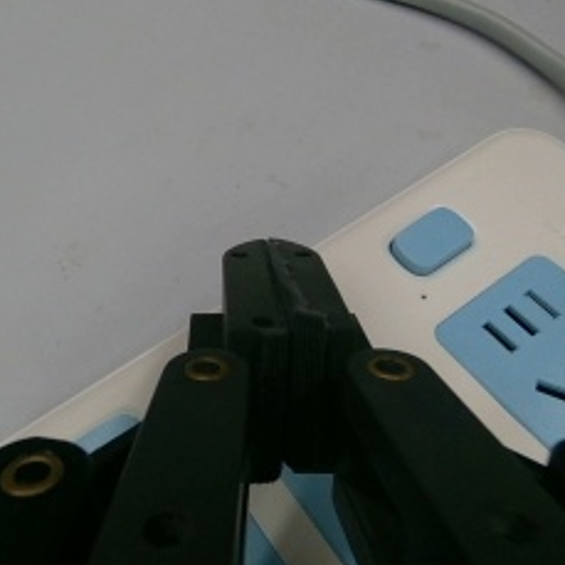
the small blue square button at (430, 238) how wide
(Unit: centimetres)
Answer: roughly 1.1 centimetres
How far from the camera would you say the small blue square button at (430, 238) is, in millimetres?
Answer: The small blue square button at (430, 238) sits about 115 millimetres away.
